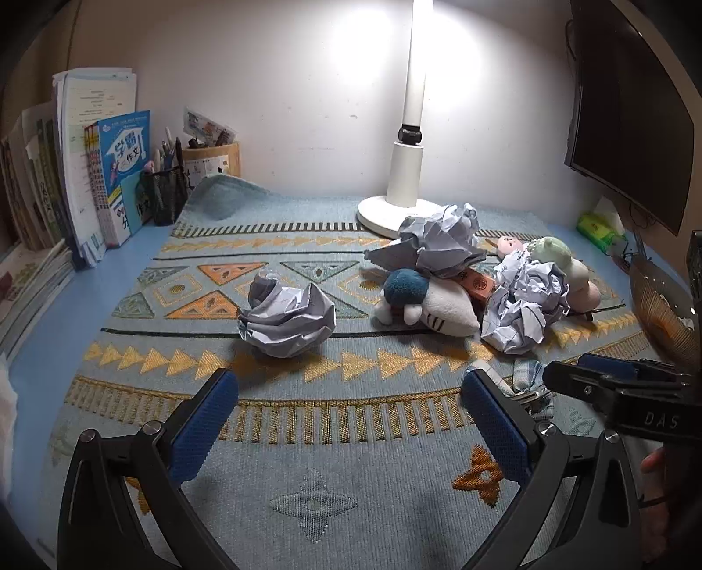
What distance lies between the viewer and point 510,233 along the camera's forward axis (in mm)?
409

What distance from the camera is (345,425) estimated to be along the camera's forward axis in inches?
5.87

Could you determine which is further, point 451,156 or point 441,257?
point 451,156

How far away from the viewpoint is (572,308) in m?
0.235

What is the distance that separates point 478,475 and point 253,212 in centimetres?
42.5

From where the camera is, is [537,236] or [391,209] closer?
[391,209]

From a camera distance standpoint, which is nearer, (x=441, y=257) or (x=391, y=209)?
(x=441, y=257)

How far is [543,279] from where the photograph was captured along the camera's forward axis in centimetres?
20.3

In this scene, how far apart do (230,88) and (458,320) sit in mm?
472

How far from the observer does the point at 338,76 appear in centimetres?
33.2

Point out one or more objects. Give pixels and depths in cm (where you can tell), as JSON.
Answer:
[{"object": "orange box", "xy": [478, 283], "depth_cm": 21.4}, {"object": "lone crumpled paper ball", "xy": [286, 318], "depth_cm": 16.6}, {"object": "green pack", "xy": [597, 228]}, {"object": "white desk lamp", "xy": [406, 184], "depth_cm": 38.2}, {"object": "woven basket", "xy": [663, 316]}, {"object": "pen holder", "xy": [165, 193], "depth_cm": 35.0}]

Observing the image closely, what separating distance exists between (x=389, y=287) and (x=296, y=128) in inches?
13.41

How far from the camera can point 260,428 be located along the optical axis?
14.3 centimetres

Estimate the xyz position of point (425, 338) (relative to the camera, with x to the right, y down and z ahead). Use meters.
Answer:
(0.062, 0.037, 0.210)

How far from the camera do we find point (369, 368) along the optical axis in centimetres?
18.5

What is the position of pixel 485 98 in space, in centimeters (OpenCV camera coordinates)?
(25.3, -35.7, 35.2)

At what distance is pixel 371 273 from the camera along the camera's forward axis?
0.917 feet

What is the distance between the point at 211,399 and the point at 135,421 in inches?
4.55
